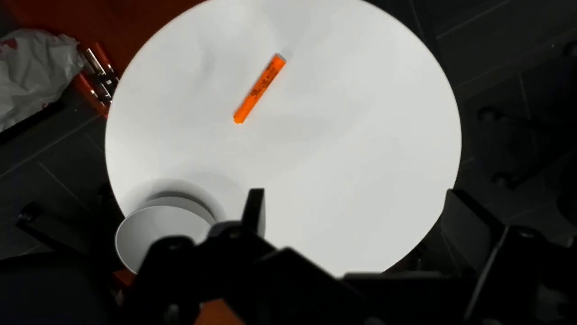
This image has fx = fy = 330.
Depth-wise, the spot at pixel 515,99 or the spot at pixel 374,63: which comes first?
spot at pixel 374,63
Depth of the spot at pixel 188,233 from the viewer in millimeters? No need to be exact. Number only.
624
Could you estimate how far the spot at pixel 116,162 is from the camera in millimeters? No need to be exact. Number only.
542
Please tell me the depth of the spot at pixel 505,63 as seen from the camera. [millimeters] No need to be exact. Number only.
1286
Where along the depth axis is the spot at pixel 235,218, counting from the camera in millimeters? No need to be exact. Number only.
615
